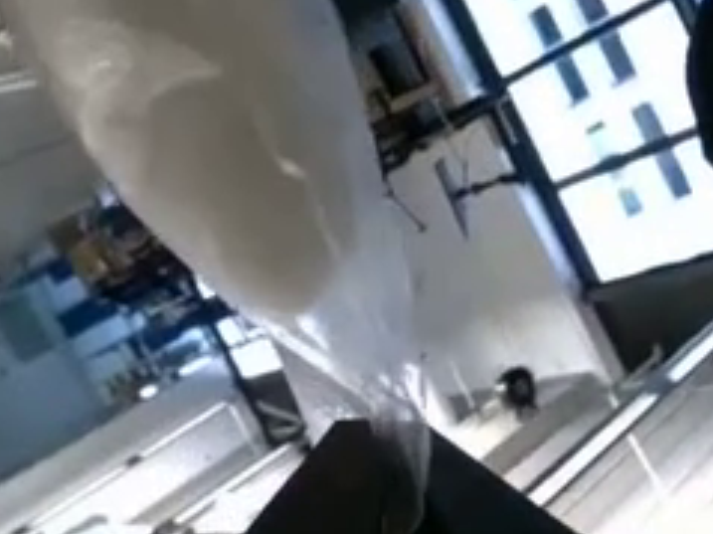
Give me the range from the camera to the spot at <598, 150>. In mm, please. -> 4370 millimetres.
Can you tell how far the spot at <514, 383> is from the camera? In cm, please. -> 471.1 centimetres.
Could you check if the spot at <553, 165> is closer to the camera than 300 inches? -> Yes.
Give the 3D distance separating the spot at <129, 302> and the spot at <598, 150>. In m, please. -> 2.158 metres.
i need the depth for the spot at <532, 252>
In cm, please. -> 449.9 centimetres.
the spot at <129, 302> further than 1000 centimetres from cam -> No.
